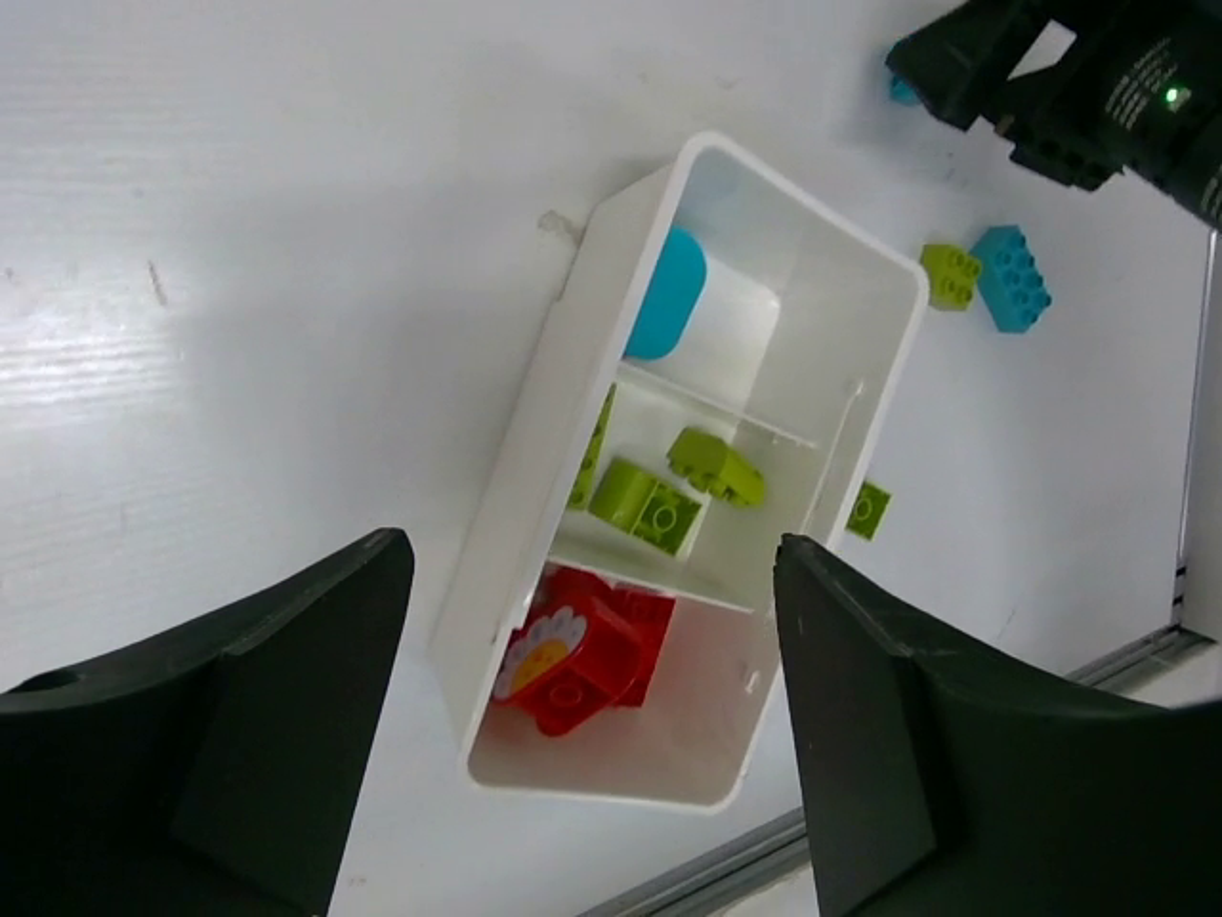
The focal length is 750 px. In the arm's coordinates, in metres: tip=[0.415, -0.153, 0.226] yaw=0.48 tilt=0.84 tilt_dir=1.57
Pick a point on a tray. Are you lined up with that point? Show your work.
Tray: at (545, 411)
Going straight down, the gripper lands at: (385, 433)
Gap right in the picture ≈ 0.058 m
Gap up in the picture ≈ 0.012 m
Picture right, in the arm's axes = (cos(yaw), sin(yaw)) = (cos(0.48), sin(0.48)) = (0.887, 0.462)
Picture up, in the arm's axes = (-sin(yaw), cos(yaw)) = (-0.462, 0.887)
Move = gap right · picture right + gap up · picture up = 0.058 · (0.887, 0.462) + 0.012 · (-0.462, 0.887) = (0.046, 0.037) m
Goal = tip + move = (0.415, -0.153) + (0.046, 0.037) = (0.461, -0.116) m
Distance to move = √(0.046² + 0.037²) = 0.059 m
Lined up (within 0.02 m)? 0.059 ≥ 0.02, so no
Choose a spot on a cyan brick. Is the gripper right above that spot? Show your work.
Cyan brick: at (665, 297)
Going straight down, the gripper lands at: (385, 433)
Gap right in the picture ≈ 0.120 m
Gap up in the picture ≈ 0.061 m
Picture right, in the arm's axes = (cos(yaw), sin(yaw)) = (cos(0.48), sin(0.48)) = (0.887, 0.462)
Picture up, in the arm's axes = (-sin(yaw), cos(yaw)) = (-0.462, 0.887)
Move = gap right · picture right + gap up · picture up = 0.120 · (0.887, 0.462) + 0.061 · (-0.462, 0.887) = (0.078, 0.110) m
Goal = tip + move = (0.415, -0.153) + (0.078, 0.110) = (0.493, -0.043) m
Distance to move = √(0.078² + 0.110²) = 0.135 m
Lined up (within 0.02 m)? 0.135 ≥ 0.02, so no
